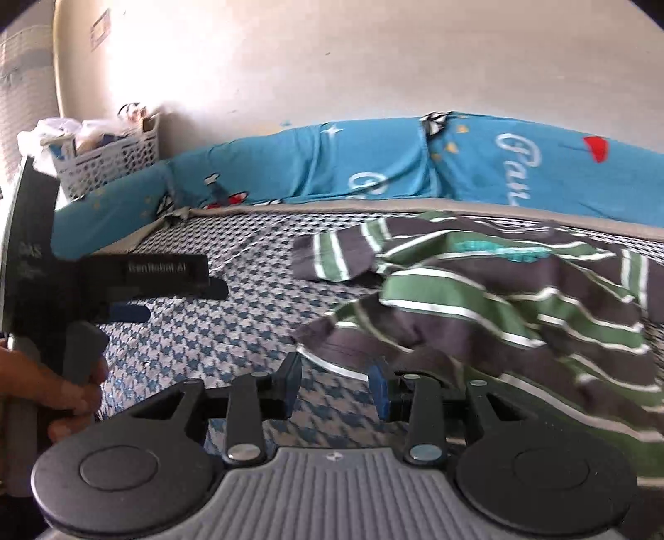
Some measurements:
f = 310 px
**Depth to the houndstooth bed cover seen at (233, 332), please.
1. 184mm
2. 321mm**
2.

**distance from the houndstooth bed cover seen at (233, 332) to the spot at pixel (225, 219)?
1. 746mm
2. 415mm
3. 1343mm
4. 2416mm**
2.

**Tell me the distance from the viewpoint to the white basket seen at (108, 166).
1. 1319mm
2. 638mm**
2.

